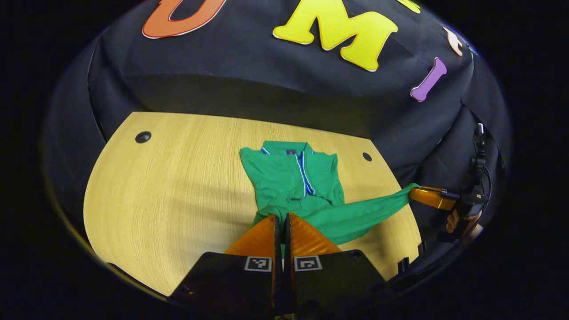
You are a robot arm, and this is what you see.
camera to point (273, 246) distance pls
1: 8.5 cm 2: 28.0 cm 3: 15.5 cm 4: 50.8 cm
1
Could you estimate how far point (378, 109) is from the camera?
1: 44.1 cm 2: 93.6 cm 3: 198.7 cm
1
Seen from the camera, which is farther off, point (309, 248) or point (237, 67)?
1: point (309, 248) 2: point (237, 67)
2
Estimate how far from the lens point (303, 154) is.
1: 256.4 cm 2: 139.2 cm 3: 75.6 cm 4: 41.0 cm
4
please estimate depth for point (317, 174)
1: 38.0 cm 2: 170.0 cm 3: 62.6 cm 4: 103.2 cm
1
Tell me the distance between the camera and point (344, 101).
1: 20.4 cm 2: 42.4 cm 3: 29.4 cm
2
how far between point (273, 246) and point (378, 109)
1: 8.8 cm 2: 16.7 cm 3: 31.8 cm 4: 60.7 cm
4
